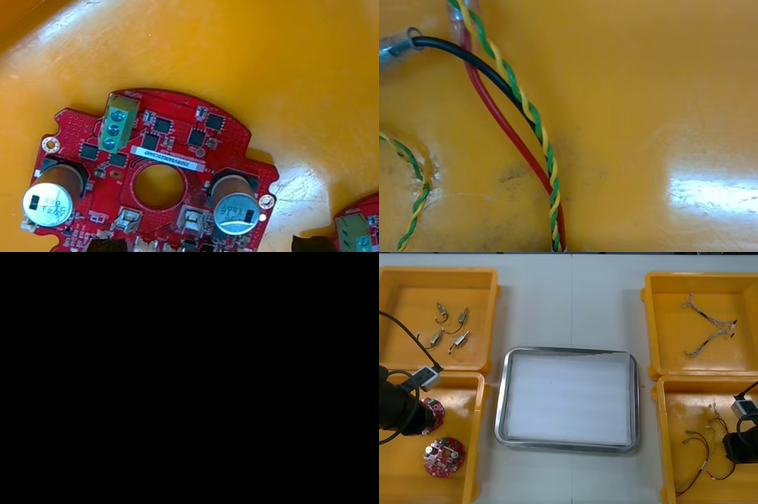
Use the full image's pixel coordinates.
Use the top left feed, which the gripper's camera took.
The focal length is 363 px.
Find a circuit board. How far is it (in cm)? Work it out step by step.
Pixel: (101, 162)
Opposite edges: (38, 154), (261, 237)
Size in pixels = sqrt((261 - 38)^2 + (237 - 154)^2) = 238 px
Actual size: about 9.1 cm
Depth = focal length * actual size / size in pixels = 363 * 9.1 / 238 = 13.9 cm
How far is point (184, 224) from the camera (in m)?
0.140
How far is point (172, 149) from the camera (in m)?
0.134
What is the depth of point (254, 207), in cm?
12.3
